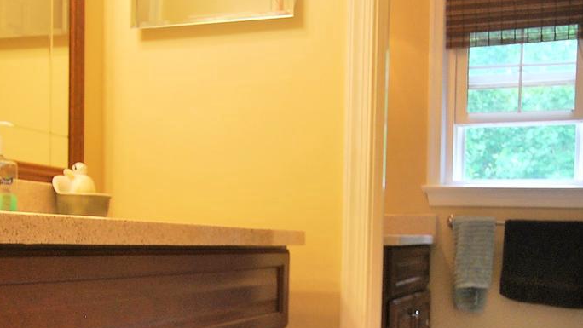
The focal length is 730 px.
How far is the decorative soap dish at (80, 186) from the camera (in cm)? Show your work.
Opposite edges: (54, 197), (110, 197)
True size ≈ 12.4 cm
Size in the image = 110 - 54 = 56 px
Depth = focal length * true size / size in the image = 730 * 12.4 / 56 = 161.6 cm
